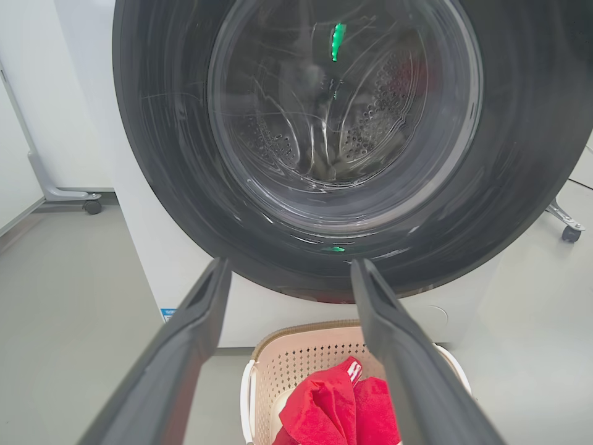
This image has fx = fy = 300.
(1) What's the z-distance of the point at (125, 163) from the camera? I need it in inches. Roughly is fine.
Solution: 15 in
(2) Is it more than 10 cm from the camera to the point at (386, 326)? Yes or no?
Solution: no
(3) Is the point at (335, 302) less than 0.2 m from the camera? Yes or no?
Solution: no
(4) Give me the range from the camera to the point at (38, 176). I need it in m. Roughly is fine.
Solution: 1.00 m
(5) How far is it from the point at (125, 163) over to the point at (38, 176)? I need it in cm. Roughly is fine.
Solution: 90 cm
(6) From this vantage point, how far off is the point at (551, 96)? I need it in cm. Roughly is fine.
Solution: 27 cm
